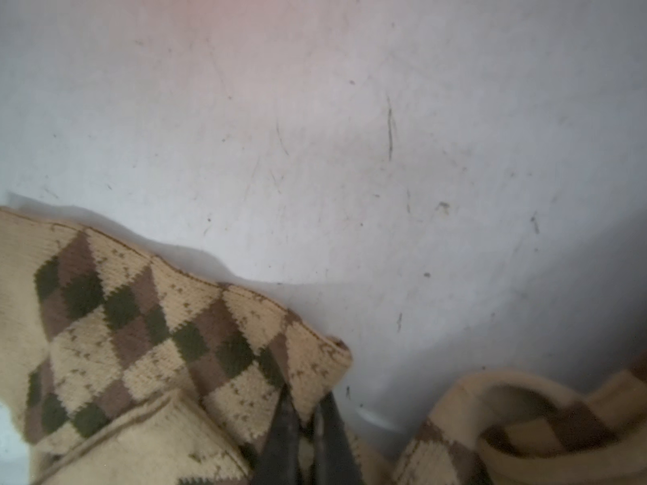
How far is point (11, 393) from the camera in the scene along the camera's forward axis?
10.0 cm

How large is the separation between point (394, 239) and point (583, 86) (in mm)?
66

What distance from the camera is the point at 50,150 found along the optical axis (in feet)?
0.289

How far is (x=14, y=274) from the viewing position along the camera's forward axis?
0.302 ft

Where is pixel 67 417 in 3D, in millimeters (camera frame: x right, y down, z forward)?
(-94, 60, 93)

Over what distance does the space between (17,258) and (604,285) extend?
0.658ft

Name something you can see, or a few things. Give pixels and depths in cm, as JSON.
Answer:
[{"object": "argyle sock", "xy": [163, 327], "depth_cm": 9.2}]

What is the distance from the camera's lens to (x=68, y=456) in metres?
0.095

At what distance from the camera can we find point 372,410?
102 millimetres

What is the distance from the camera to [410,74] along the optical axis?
0.083 metres

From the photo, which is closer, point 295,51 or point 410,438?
point 295,51

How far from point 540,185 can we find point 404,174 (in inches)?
1.61

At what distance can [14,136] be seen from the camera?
87 millimetres

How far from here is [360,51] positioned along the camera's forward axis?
0.270ft

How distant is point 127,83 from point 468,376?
0.147 meters

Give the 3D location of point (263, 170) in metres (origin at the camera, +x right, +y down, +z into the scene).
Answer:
(-0.020, -0.022, 0.088)
